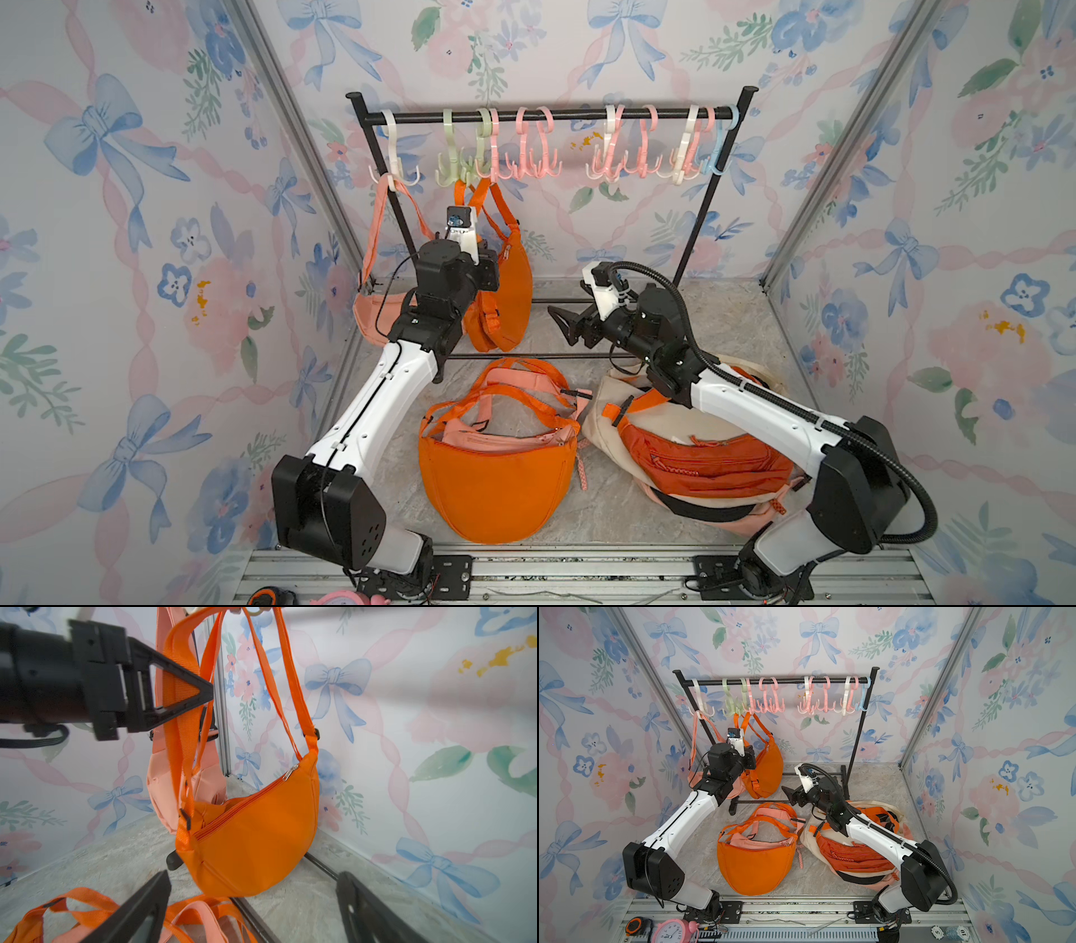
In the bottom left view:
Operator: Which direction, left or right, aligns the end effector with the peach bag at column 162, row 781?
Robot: left
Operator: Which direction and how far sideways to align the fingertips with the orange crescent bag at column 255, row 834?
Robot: left by 0.3 cm
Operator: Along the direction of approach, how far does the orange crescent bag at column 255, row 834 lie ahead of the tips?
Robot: ~18.6 cm
